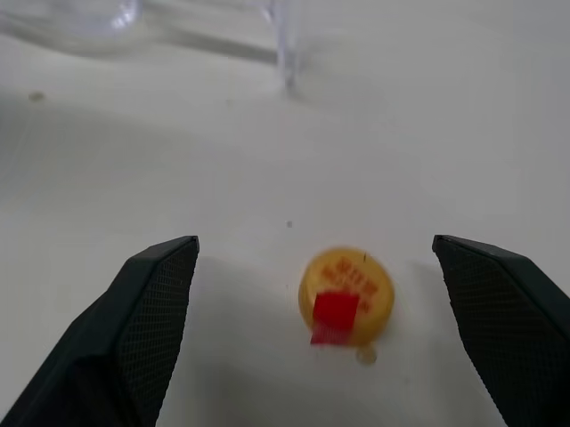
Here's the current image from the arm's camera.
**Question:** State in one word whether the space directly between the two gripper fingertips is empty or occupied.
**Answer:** Occupied

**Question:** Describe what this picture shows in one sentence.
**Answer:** Two dark gripper fingers are on either side of a small round yellow-orange object with red markings and a red patch, on a white surface with blurry clear objects in the background.

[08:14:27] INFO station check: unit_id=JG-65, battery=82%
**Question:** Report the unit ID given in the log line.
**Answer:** The unit ID is JG-65.

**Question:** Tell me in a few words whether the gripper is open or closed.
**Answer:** It is open.

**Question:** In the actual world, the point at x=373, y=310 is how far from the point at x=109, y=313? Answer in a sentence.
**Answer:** The distance from the point at x=373, y=310 to the point at x=109, y=313 is 65 mm.

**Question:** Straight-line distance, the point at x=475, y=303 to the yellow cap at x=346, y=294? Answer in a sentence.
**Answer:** A straight line from the point at x=475, y=303 to the yellow cap at x=346, y=294 would be 31 mm long.

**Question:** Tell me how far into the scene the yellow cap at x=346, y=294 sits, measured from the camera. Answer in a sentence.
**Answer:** The z-distance from the camera to the yellow cap at x=346, y=294 is 97 mm.

